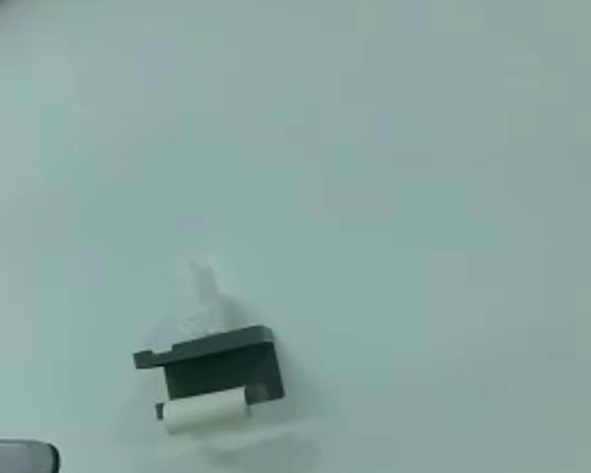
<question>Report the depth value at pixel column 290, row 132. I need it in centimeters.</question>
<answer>56.6 centimeters</answer>
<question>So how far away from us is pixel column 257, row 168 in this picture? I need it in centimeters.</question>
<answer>54.7 centimeters</answer>
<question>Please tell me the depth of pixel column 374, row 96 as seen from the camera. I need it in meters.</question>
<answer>0.580 meters</answer>
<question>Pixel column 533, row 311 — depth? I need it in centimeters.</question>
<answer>44.6 centimeters</answer>
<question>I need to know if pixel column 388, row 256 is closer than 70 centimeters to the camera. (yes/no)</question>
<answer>yes</answer>
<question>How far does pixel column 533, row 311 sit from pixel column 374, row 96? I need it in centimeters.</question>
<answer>41.4 centimeters</answer>
